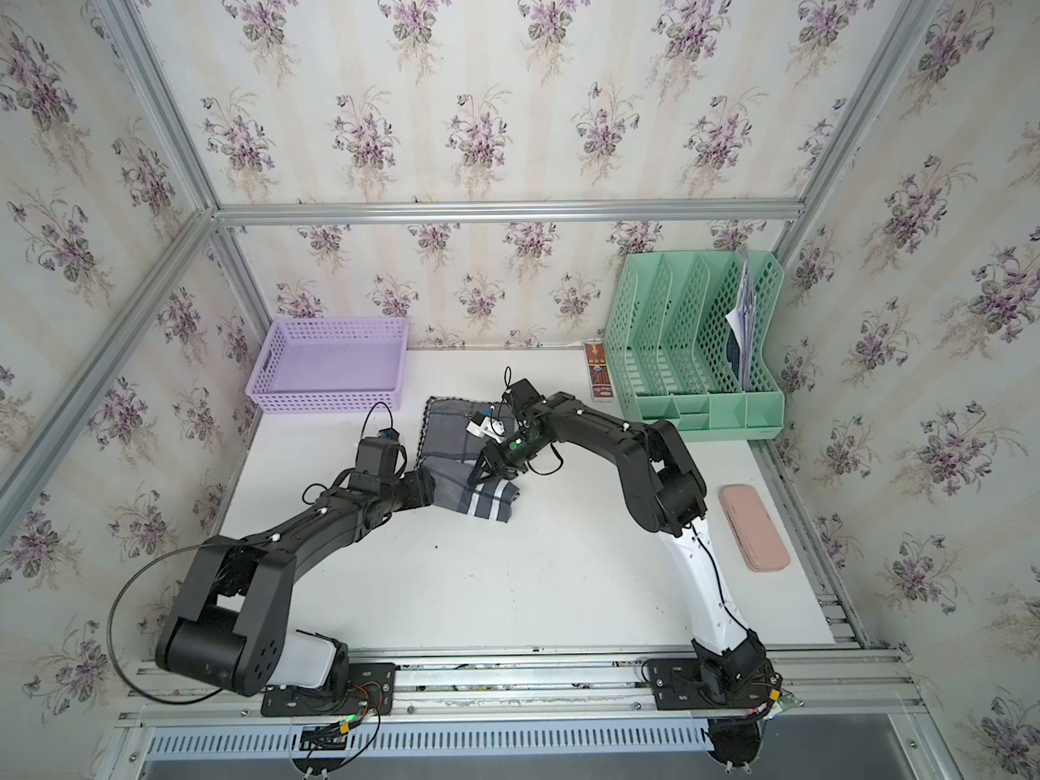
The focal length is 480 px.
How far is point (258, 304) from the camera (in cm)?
112.4
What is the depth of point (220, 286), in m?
1.04
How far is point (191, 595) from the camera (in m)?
0.45
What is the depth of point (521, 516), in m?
0.93
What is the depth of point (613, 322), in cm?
116.5
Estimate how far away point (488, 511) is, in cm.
91.1
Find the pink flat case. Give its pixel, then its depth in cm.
(764, 550), 87.4 cm
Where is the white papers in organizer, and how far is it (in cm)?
(741, 319), 93.1 cm
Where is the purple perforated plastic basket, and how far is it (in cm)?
(300, 360), 122.3 cm
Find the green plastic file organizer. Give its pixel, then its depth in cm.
(692, 338), 109.7 cm
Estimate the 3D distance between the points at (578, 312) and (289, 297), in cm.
71.1
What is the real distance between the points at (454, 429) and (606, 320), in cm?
47.9
